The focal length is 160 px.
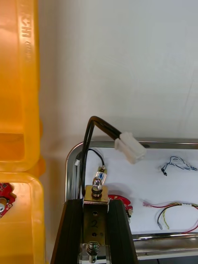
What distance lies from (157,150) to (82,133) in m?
0.133

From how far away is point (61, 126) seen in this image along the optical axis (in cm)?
24.3

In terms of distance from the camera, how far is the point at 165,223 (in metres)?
0.344

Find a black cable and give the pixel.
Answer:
[87, 140]

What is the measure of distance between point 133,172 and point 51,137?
0.154 m

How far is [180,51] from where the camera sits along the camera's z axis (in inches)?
8.95

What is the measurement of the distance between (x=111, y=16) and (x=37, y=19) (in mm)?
107

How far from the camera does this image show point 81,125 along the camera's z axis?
9.71 inches

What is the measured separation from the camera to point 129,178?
289mm

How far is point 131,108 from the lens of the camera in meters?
0.247

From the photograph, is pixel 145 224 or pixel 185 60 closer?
pixel 185 60

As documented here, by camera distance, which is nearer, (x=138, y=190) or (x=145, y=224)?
(x=138, y=190)

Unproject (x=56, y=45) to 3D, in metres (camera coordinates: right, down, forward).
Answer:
(-0.049, -0.106, 0.207)

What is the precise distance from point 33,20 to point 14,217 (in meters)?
0.306

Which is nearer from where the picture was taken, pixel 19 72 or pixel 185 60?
pixel 19 72

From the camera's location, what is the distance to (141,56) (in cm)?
22.3

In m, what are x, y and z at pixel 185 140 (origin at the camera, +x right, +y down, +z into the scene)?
(0.159, 0.023, 0.282)

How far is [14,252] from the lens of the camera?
0.316 m
